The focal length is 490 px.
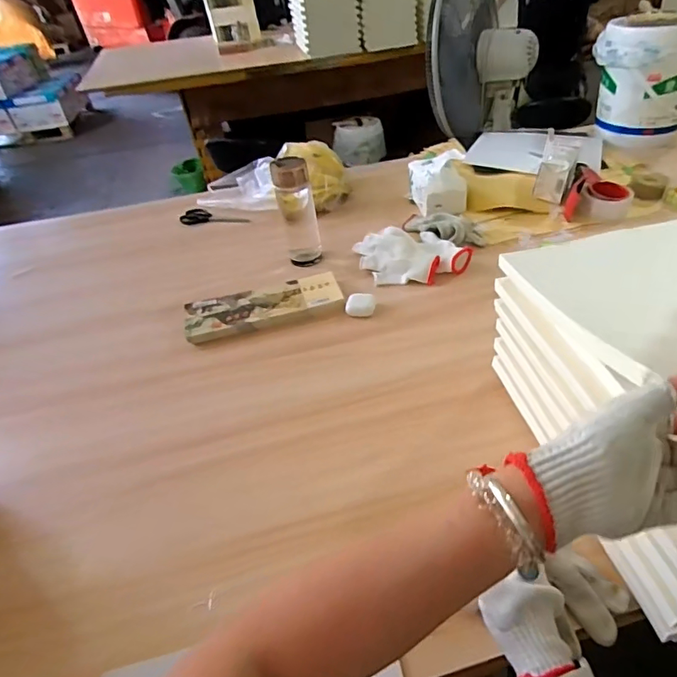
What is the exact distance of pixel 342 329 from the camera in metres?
0.791

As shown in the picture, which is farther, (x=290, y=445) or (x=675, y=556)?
(x=290, y=445)

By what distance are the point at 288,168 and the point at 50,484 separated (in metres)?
0.597

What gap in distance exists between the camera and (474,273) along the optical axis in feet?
2.803

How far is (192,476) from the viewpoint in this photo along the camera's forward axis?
61.2 cm

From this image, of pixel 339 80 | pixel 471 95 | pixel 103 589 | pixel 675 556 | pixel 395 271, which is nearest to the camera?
pixel 675 556

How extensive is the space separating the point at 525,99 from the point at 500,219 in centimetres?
145.2

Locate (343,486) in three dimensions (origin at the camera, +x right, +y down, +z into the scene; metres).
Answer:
(0.009, 0.180, 0.577)

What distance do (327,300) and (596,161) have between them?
2.496 ft

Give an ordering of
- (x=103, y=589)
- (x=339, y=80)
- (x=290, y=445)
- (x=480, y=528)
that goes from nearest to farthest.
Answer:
(x=480, y=528) → (x=103, y=589) → (x=290, y=445) → (x=339, y=80)

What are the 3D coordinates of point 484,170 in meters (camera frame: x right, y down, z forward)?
(0.336, -0.375, 1.098)

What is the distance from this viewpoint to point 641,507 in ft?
0.911

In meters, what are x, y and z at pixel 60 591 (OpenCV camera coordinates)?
(-0.288, 0.268, 0.530)

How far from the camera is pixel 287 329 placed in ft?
2.623

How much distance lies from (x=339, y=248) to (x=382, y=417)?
17.11 inches

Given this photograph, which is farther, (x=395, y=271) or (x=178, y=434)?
(x=395, y=271)

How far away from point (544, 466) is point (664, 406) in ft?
0.260

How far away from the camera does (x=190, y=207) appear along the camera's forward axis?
3.915 feet

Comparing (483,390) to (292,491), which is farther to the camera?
(483,390)

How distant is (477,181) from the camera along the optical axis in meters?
1.080

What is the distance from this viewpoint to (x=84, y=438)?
2.284 ft

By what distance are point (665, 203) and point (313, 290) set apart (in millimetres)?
746

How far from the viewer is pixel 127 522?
57.8cm
